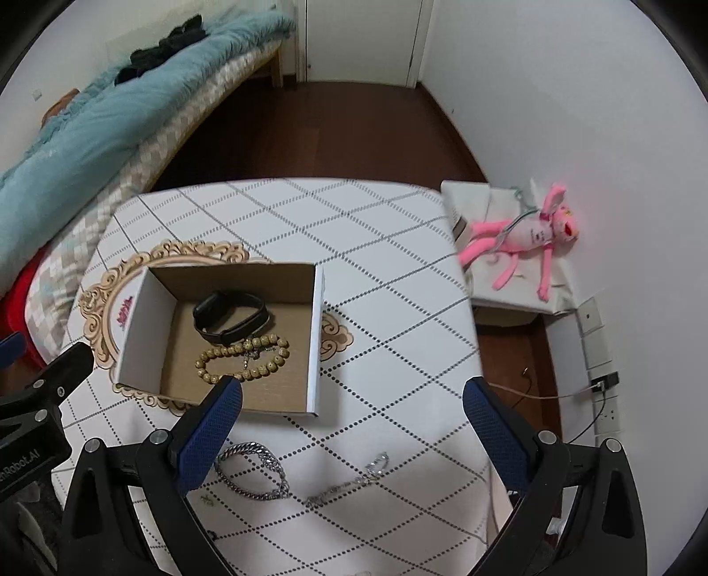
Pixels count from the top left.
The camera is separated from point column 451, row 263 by 12.8 inches.
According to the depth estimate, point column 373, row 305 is 11.6 inches from the camera.
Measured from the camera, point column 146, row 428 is 8.2 inches away.
